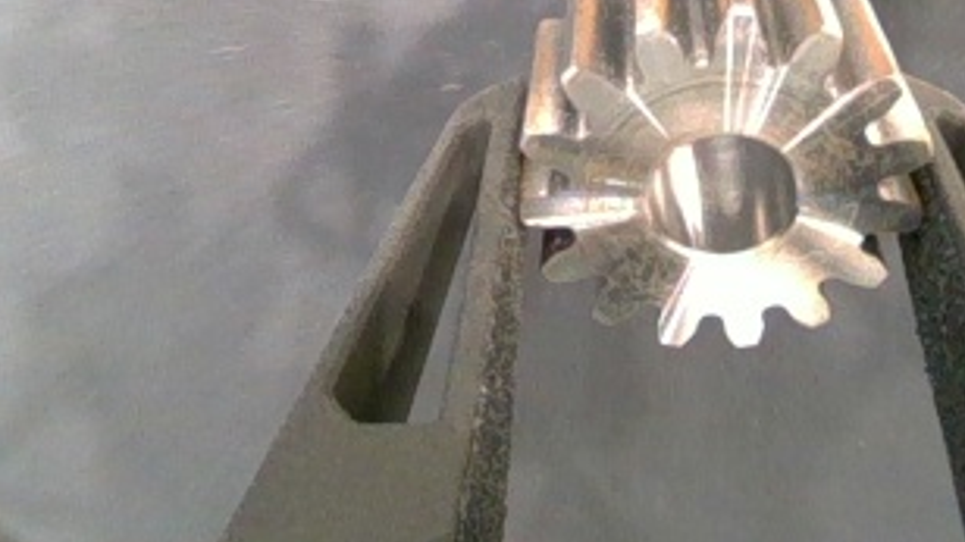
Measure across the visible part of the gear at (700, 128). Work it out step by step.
Physical size ≈ 3.9 cm
Opposite edges: (524, 128), (925, 128)
Size in pixels = 925 − 524 = 401 px
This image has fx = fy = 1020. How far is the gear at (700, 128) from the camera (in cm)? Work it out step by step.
Depth = focal length × physical size / size in pixels = 1020 × 3.9 / 401 = 9.9 cm
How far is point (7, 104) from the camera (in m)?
0.196
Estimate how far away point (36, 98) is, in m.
0.195
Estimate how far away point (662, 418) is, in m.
0.225
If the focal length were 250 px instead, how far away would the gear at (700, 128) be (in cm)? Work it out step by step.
Depth = focal length × physical size / size in pixels = 250 × 3.9 / 401 = 2.4 cm
